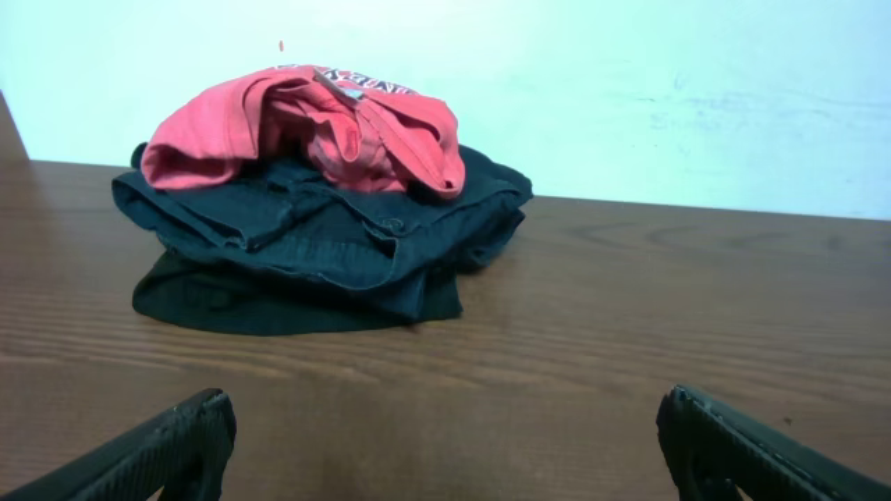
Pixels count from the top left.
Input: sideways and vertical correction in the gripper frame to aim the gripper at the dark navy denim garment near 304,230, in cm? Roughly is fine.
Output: left 10; down 5
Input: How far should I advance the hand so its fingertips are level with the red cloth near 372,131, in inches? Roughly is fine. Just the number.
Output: 10
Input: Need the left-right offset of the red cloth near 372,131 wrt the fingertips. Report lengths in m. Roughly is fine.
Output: left 0.05
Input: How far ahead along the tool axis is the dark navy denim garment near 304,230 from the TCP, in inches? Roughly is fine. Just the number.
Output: 8
